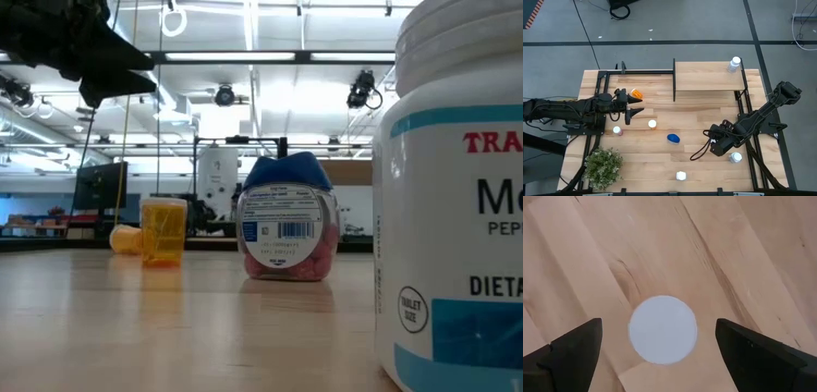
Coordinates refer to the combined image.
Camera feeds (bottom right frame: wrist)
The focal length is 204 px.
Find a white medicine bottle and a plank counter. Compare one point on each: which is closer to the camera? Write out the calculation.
White medicine bottle: pixel (662, 330), depth: about 13.2 cm
Plank counter: pixel (555, 251), depth: about 19.9 cm
Depths: 13.2 < 19.9
Answer: white medicine bottle
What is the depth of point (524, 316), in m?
0.200
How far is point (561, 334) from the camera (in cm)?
20.0
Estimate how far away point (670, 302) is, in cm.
13.3
